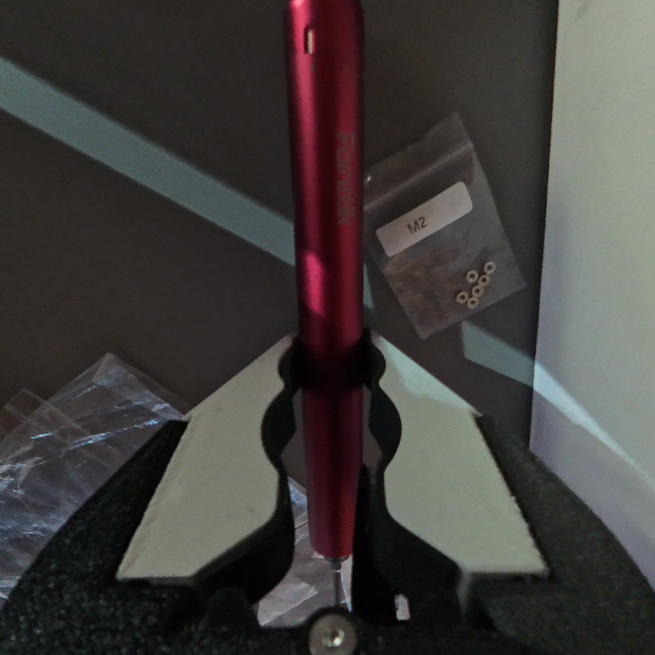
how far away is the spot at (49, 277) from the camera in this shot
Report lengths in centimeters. It's roughly 15.2 cm from the lens.
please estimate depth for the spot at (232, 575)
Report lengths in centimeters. Its depth is about 6.1 cm.
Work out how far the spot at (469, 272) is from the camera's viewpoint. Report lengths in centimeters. About 14.5 cm from the camera.
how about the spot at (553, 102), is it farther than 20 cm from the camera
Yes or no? no
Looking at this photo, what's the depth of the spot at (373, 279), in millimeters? Its depth is about 148 mm.
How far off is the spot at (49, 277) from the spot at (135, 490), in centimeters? I get 11.1 cm.
